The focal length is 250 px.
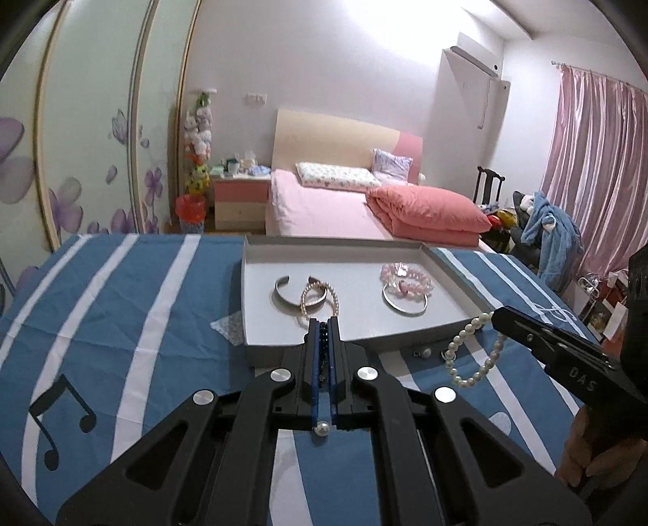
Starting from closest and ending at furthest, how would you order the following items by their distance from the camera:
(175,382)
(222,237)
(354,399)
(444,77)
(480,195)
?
(354,399)
(175,382)
(222,237)
(444,77)
(480,195)

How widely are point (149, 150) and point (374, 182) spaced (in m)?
1.614

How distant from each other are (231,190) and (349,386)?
1.879 m

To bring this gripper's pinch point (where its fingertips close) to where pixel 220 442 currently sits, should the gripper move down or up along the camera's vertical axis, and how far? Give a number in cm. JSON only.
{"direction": "down", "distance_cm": 1.8}

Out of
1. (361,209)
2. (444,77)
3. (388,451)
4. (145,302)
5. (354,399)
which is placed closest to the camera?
(388,451)

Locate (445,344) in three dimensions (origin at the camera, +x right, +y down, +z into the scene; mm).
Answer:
(146, 97, 262)

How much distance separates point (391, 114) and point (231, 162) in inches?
58.00

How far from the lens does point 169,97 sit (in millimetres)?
1257

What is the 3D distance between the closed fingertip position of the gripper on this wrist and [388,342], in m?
0.125

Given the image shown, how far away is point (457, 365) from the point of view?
233 millimetres

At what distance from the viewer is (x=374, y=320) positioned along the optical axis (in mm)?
282

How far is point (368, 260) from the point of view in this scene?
15.64 inches

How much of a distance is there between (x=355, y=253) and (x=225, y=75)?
6.606ft

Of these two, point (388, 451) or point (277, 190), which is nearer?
point (388, 451)

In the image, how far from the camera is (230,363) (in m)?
0.203

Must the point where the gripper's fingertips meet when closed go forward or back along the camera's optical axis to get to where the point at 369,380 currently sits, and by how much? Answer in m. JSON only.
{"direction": "back", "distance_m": 0.058}

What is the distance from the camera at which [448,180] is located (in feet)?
7.960

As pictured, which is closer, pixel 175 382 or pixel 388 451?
pixel 388 451

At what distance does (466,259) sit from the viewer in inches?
19.03

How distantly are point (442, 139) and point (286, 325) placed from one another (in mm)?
2670

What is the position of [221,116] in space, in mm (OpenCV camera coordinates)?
(-823, -1185, 1660)

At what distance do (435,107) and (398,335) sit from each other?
2.600 metres

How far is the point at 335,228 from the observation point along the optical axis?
3.923 feet

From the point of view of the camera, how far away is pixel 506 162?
81.24 inches

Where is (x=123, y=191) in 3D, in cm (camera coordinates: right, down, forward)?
(-106.2, -37.9, 97.2)

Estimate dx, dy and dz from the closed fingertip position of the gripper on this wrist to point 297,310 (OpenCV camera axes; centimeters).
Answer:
(-2.8, 1.9, 14.7)

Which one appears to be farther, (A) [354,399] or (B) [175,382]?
(B) [175,382]
